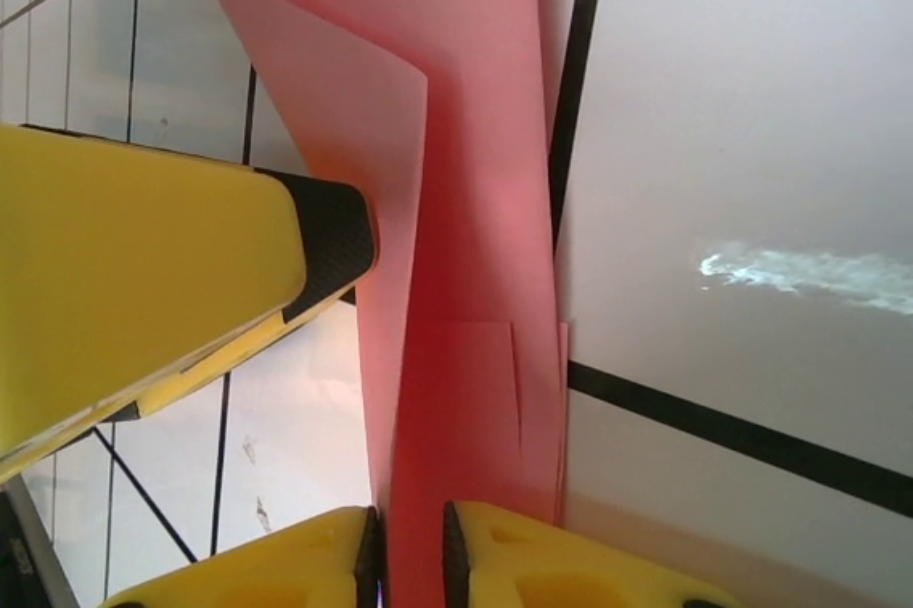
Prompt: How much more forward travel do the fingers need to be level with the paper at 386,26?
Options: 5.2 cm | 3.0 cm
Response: 5.2 cm

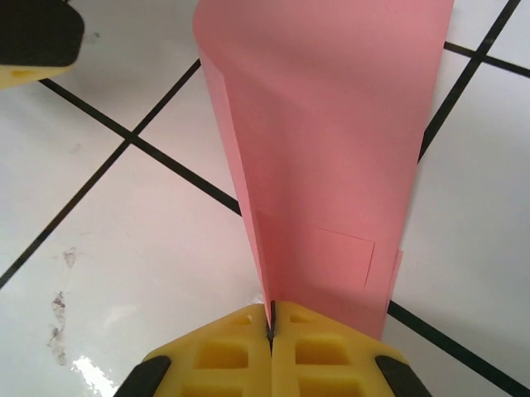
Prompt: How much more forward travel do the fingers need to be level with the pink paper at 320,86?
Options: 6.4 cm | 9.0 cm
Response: 6.4 cm

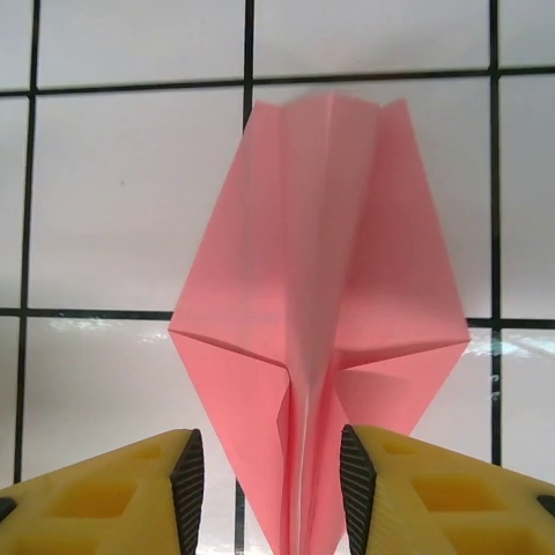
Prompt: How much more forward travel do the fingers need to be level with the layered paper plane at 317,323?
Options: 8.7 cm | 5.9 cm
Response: 8.7 cm

